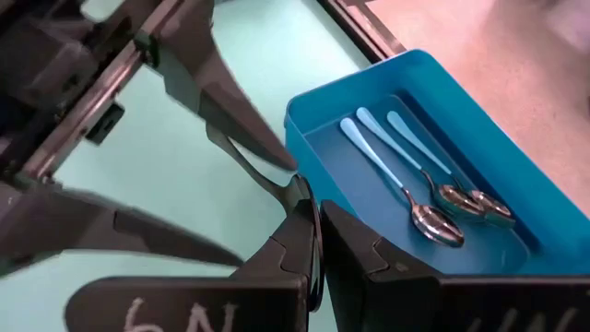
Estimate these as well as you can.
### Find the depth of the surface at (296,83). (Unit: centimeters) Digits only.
35.6

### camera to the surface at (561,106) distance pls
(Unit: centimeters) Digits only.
173.7

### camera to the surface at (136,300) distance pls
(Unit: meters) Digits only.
0.035

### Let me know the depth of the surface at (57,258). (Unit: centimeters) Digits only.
23.4

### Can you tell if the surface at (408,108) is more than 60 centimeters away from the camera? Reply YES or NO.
NO

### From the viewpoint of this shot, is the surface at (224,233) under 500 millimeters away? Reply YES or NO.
YES

